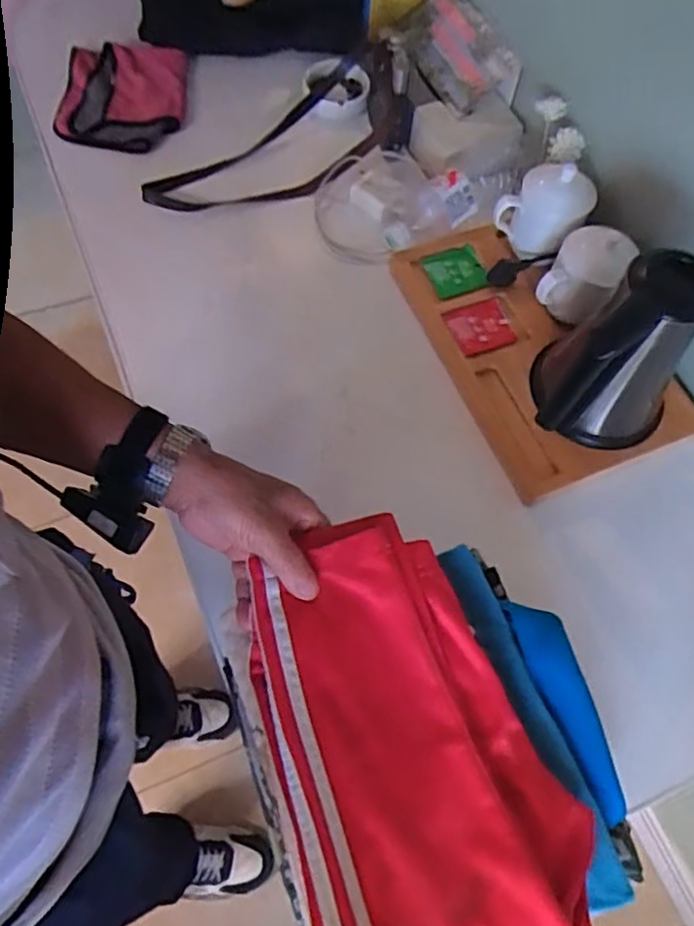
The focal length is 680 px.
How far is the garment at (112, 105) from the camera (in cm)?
97.0
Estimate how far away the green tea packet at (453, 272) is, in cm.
85.7
